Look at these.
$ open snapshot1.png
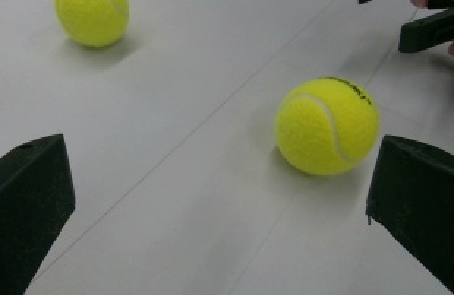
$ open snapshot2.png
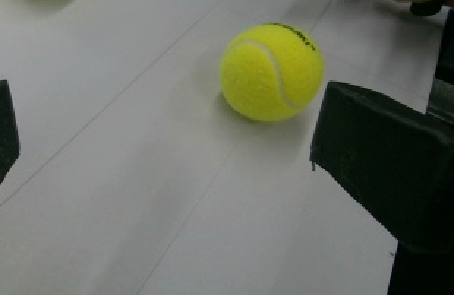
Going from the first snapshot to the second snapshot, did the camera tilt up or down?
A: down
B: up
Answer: A
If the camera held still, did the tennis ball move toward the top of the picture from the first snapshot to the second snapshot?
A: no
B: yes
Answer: B
